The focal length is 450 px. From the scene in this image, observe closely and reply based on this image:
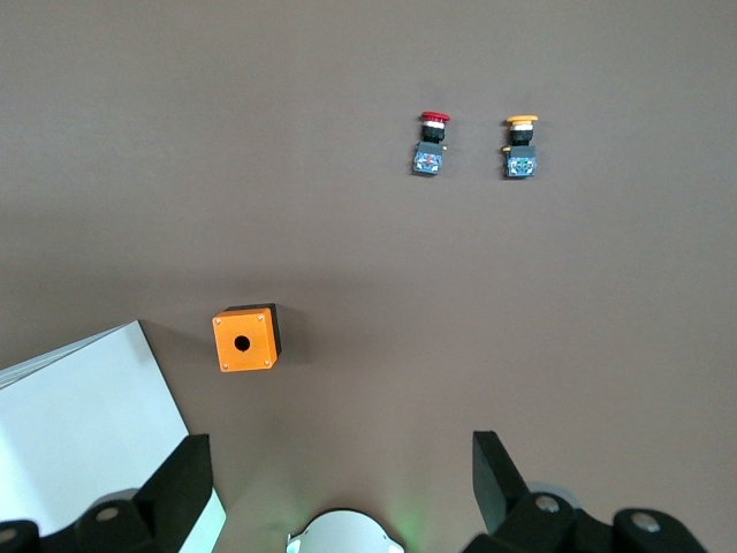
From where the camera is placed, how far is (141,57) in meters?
0.599

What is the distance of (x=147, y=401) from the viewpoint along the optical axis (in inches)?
24.42

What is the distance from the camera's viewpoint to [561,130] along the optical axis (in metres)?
0.593

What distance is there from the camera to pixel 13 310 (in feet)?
2.199

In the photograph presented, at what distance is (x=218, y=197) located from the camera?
2.062 ft

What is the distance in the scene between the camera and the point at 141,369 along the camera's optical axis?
24.72 inches

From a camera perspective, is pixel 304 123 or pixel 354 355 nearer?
pixel 304 123

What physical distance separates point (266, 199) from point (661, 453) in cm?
70.0

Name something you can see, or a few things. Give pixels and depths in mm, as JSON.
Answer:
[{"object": "button", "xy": [431, 141], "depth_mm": 584}]

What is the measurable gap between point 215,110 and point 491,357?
523mm

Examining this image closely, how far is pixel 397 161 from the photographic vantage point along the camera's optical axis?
610 millimetres

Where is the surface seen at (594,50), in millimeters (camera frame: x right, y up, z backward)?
(291, 297, -574)

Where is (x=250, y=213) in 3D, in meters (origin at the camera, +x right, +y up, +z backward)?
(-0.171, 0.092, -0.631)

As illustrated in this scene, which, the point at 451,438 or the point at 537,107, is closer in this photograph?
the point at 537,107

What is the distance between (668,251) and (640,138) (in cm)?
16.1

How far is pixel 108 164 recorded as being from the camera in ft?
2.055

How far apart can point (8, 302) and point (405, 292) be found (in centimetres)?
60.0
